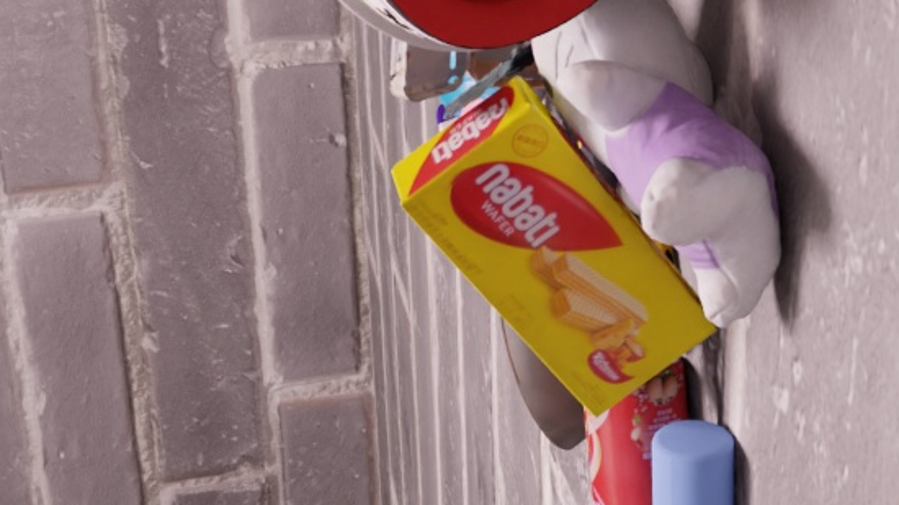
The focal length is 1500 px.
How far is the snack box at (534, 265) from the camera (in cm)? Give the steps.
Edges: (448, 121), (652, 379)
Physical span ≈ 18.8 cm
Span in the image = √((652 − 448)² + (379 − 121)²) = 329 px
Depth = focal length × physical span / span in the image = 1500 × 18.8 / 329 = 85.7 cm
